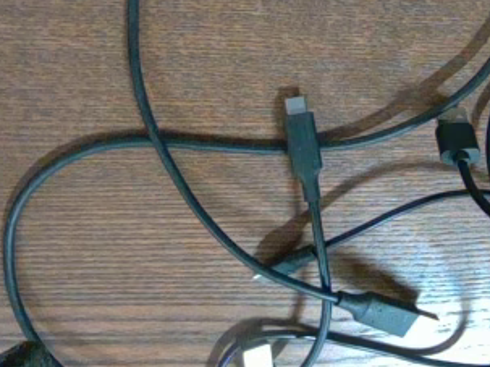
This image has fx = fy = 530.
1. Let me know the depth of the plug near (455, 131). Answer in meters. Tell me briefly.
The plug near (455, 131) sits 0.206 meters from the camera.
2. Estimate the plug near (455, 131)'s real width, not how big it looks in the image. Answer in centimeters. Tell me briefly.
A grasp on the plug near (455, 131) requires a jaw opening of about 1.5 centimeters.
